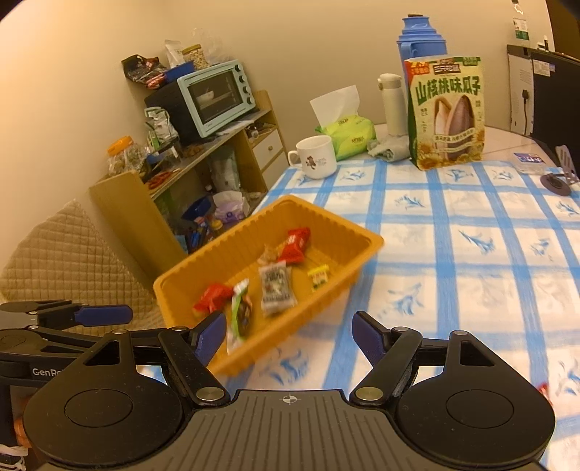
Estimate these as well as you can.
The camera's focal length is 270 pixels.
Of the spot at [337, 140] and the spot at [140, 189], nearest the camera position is the spot at [337, 140].
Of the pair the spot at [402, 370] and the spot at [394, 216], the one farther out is the spot at [394, 216].
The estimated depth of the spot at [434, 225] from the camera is 15 in.
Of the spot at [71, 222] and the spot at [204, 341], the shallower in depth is the spot at [204, 341].
